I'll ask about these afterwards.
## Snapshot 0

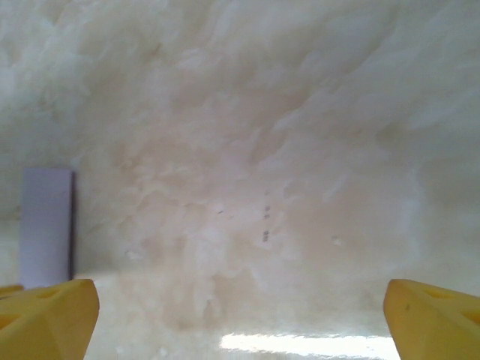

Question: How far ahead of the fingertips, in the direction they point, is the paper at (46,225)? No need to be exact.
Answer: 7 inches

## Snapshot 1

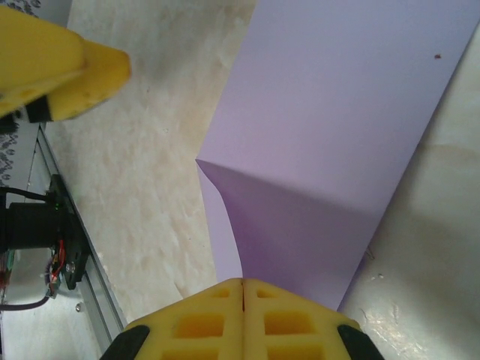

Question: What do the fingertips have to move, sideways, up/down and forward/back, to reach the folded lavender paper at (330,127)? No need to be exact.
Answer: right by 2 inches; up by 1 inch; forward by 3 inches

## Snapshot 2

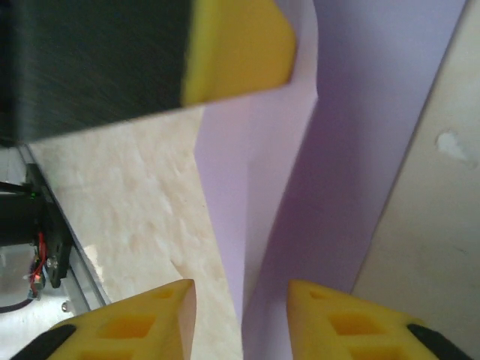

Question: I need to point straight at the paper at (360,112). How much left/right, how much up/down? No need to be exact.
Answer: right by 2 inches; up by 2 inches

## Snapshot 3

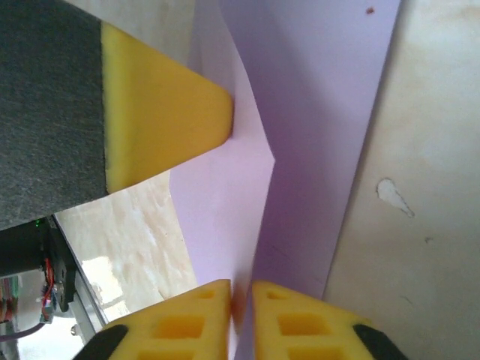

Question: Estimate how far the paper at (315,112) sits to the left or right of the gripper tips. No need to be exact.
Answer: right by 1 inch

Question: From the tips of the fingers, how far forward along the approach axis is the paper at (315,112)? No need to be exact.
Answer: 1 inch

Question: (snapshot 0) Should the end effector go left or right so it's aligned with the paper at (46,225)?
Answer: left

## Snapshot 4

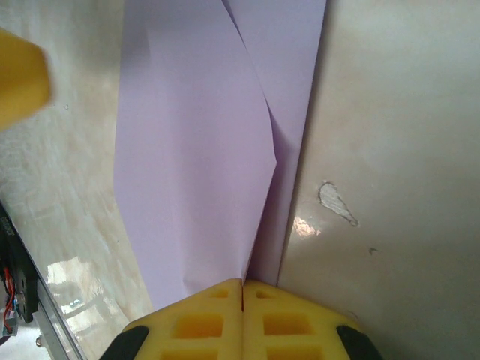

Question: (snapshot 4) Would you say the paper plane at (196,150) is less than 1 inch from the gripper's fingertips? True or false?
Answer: false

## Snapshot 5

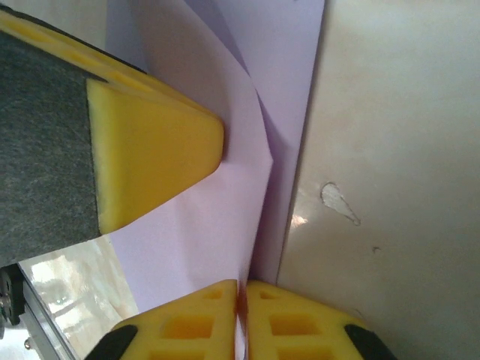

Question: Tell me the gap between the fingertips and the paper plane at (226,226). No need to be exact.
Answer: 1 inch

